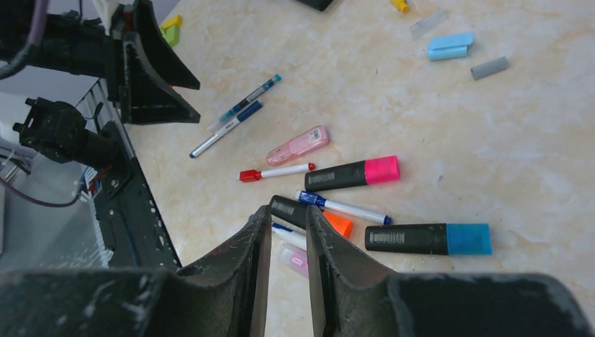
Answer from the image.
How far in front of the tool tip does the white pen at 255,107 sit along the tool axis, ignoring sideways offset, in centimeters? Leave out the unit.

27.6

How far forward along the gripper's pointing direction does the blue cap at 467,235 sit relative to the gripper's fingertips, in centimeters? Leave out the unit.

3.9

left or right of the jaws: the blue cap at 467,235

right

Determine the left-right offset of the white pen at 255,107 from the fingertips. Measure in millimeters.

57 to the left

